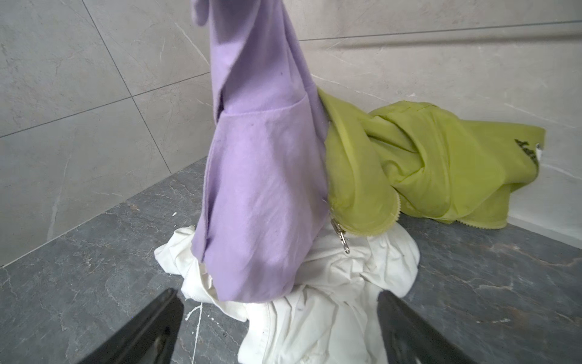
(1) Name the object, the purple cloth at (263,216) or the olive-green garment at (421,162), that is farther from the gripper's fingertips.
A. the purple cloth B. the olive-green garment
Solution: B. the olive-green garment
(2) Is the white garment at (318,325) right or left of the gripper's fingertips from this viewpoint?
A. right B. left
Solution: A. right
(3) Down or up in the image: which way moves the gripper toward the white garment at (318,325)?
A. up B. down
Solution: B. down
